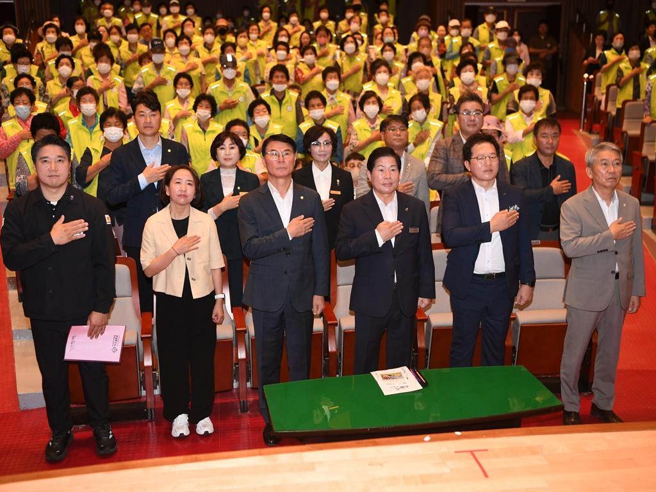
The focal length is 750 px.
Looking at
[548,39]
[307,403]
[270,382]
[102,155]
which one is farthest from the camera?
[548,39]

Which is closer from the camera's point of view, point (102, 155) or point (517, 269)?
point (517, 269)

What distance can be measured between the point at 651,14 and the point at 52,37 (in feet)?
34.5

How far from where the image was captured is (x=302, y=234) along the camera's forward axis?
12.9 feet

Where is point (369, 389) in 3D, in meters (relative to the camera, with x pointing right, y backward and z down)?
(0.20, -3.67, 0.70)

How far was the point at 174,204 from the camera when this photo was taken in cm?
397

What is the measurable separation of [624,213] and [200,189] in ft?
7.62

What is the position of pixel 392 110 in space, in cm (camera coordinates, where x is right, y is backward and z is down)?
(68, -800, -144)

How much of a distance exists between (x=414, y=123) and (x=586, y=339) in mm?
3183

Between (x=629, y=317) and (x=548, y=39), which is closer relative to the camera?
(x=629, y=317)

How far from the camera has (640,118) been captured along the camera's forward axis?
9339mm

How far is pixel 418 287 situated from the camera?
165 inches

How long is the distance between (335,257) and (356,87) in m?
6.00

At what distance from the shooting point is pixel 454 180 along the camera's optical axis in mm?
5112

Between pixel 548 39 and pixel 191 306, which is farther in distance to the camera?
pixel 548 39

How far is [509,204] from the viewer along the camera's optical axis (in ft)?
13.8

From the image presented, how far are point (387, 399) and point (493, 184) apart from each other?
1428 millimetres

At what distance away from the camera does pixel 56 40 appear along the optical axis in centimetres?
1058

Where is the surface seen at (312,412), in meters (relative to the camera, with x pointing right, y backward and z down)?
(-0.07, -3.44, 0.76)

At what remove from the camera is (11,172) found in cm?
661

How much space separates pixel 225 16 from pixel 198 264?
12.4 meters

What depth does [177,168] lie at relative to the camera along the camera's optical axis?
12.9 ft

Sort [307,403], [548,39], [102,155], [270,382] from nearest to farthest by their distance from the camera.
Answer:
1. [307,403]
2. [270,382]
3. [102,155]
4. [548,39]
